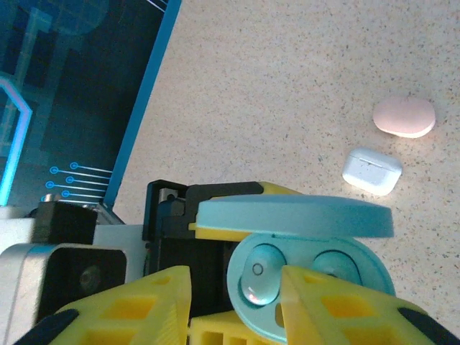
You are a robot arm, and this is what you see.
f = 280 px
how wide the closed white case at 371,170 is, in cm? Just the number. 5.6
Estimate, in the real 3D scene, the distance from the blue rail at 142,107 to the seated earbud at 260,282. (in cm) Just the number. 66.0
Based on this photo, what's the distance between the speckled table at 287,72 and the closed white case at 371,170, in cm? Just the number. 20.4
